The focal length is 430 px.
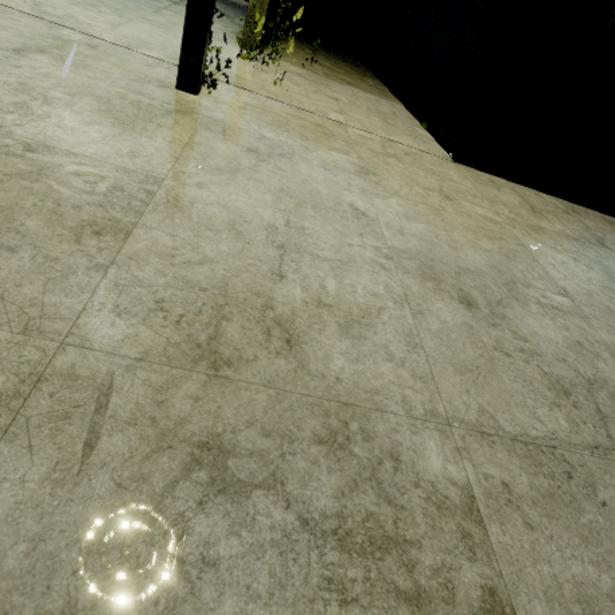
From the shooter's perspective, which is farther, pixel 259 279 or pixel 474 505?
pixel 259 279

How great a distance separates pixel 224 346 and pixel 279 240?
0.83 m

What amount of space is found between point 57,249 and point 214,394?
81cm

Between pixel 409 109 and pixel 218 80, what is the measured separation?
11.8 metres

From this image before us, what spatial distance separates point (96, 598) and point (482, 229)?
3.19 metres

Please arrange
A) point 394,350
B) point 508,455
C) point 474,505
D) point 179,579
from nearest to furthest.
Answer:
point 179,579
point 474,505
point 508,455
point 394,350

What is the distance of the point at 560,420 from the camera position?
1.70 metres

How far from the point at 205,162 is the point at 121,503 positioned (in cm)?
207

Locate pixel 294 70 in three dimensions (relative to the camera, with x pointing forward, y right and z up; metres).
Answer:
(5.91, -0.19, 3.22)

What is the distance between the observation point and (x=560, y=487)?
4.65ft

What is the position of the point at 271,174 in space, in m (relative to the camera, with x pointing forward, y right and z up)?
(2.73, -0.23, 0.84)

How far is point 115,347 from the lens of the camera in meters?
1.26

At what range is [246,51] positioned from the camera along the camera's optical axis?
5.44 metres

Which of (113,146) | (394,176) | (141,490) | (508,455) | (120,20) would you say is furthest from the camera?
(120,20)

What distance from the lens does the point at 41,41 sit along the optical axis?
3.32 meters

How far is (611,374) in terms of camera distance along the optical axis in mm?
2137

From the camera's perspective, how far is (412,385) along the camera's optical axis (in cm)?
157

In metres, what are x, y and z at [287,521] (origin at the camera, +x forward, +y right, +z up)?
(1.02, -0.05, -0.51)

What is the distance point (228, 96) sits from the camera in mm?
3836

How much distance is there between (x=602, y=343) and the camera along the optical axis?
2.38m

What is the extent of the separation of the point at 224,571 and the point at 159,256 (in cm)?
116

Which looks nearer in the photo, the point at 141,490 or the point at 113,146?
the point at 141,490

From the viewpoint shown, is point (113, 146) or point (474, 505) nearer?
point (474, 505)
